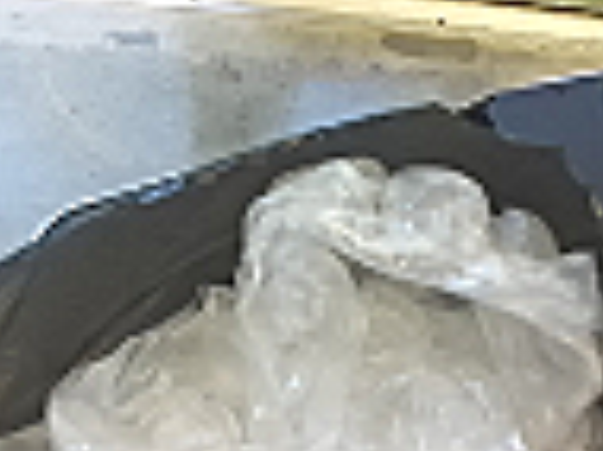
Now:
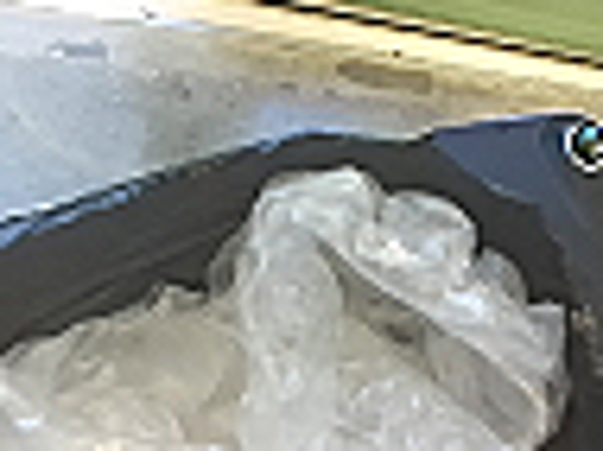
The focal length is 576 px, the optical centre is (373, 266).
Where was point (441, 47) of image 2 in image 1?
[485, 13]
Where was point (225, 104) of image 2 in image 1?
[273, 84]
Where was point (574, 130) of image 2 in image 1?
out of view
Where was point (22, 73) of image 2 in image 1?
[79, 65]
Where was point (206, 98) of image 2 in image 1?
[255, 79]
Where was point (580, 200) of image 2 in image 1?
out of view
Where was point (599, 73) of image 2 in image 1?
out of view
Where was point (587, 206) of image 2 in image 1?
out of view
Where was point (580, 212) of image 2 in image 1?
out of view
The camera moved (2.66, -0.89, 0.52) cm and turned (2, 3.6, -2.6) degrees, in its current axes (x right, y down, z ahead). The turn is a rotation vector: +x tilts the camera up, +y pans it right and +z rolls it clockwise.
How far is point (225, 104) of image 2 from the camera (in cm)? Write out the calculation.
Same point in image 1: (273, 84)
Lens distortion: small
With the camera's turn undone = (273, 84) rotated by (-2, -3.6, 2.6) degrees = (245, 99)
Disparity in x = 245 − 225 = 20 px
Pixels from centre = 245 − 373 = -128 px
Depth = (focal length × move right − pixels from centre × move ahead) ÷ disparity = (576 × 2.66 − (-128) × 0.52) ÷ 20 = (1532.16 − (-66.56)) ÷ 20 = 1598.72 ÷ 20 = 79.9 cm
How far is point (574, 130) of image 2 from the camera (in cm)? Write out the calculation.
Same point in image 1: out of view, so can't triangulate
Depth by eye ≈ 62.3 cm
